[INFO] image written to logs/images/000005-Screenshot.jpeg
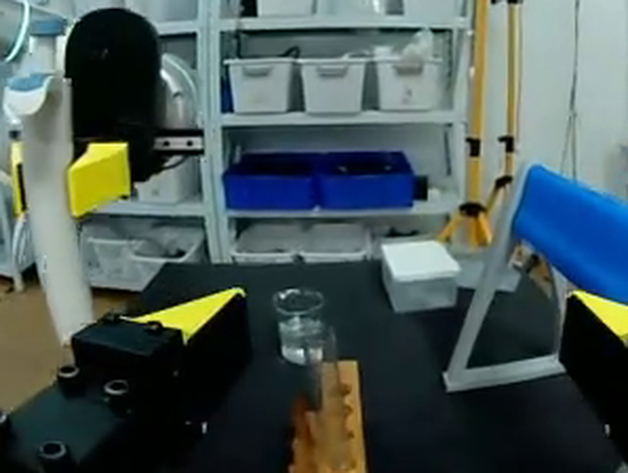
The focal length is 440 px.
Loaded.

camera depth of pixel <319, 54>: 2.18 m
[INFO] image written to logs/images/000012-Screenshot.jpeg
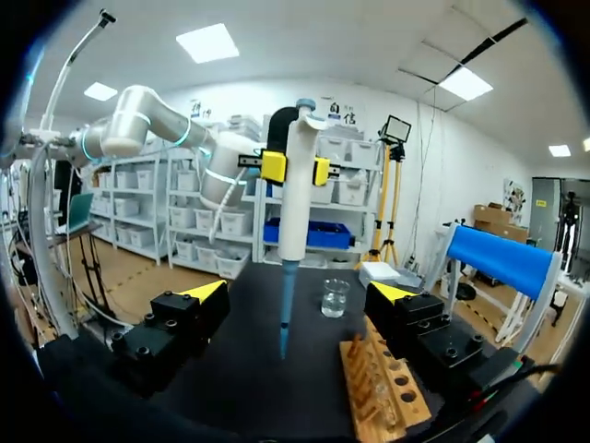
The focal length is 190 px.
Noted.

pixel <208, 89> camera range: 2.25 m
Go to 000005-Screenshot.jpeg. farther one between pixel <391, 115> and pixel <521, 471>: pixel <391, 115>
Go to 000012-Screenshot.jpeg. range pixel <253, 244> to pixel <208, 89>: 2.37 m
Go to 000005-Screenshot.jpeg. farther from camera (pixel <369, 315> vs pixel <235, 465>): pixel <369, 315>
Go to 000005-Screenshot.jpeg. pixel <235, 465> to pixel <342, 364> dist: 0.16 m
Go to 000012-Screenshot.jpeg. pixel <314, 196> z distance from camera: 1.79 m
